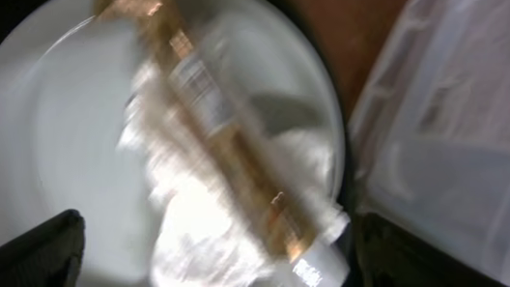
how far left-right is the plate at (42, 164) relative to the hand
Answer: left: 9.6 cm
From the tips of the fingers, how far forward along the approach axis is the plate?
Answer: 6.9 cm
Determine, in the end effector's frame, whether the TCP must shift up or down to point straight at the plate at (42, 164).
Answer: down
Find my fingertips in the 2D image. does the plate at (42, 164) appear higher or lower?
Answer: higher
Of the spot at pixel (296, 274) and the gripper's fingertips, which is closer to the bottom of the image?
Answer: the spot at pixel (296, 274)
